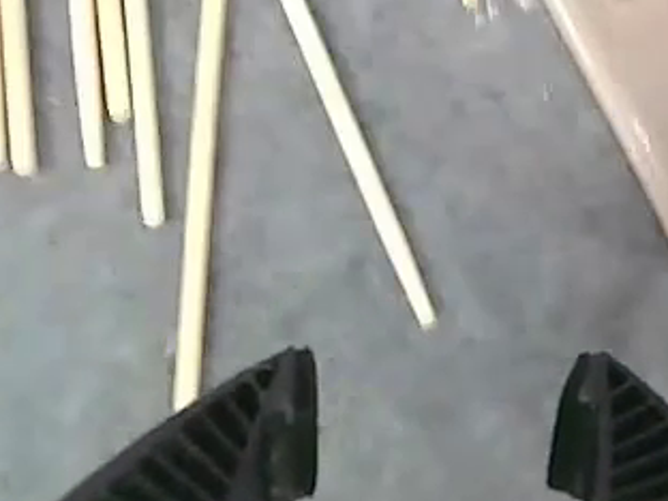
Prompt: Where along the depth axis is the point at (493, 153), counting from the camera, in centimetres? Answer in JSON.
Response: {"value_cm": 25.4}

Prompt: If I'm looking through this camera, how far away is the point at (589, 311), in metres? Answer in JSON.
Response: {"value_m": 0.258}

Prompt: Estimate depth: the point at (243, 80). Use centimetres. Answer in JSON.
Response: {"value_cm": 24.7}

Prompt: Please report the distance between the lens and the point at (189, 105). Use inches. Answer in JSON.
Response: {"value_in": 9.7}

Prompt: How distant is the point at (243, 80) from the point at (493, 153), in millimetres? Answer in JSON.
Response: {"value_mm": 68}

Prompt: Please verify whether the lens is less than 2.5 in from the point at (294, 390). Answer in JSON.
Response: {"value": false}

